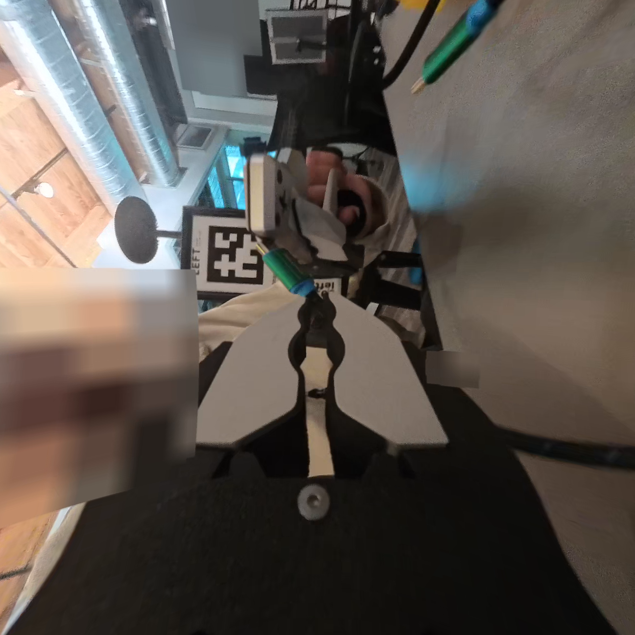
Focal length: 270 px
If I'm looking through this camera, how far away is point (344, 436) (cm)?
Around 7 centimetres.
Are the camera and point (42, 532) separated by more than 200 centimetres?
yes
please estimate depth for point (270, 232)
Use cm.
Around 14 centimetres.
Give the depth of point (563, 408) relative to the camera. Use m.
It's about 0.12 metres away.
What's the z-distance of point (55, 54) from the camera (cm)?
Roughly 199 centimetres.
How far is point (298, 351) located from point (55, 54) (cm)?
Just about 336 centimetres.
